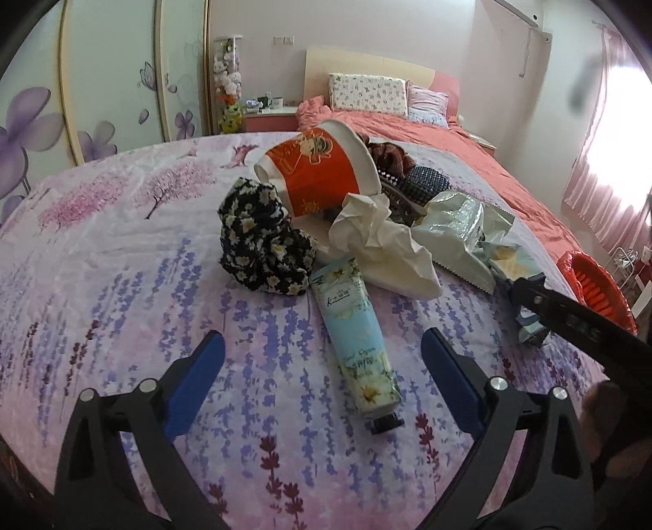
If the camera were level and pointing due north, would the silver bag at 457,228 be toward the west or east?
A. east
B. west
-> A. east
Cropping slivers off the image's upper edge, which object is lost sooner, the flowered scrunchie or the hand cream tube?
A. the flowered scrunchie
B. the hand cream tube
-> A. the flowered scrunchie
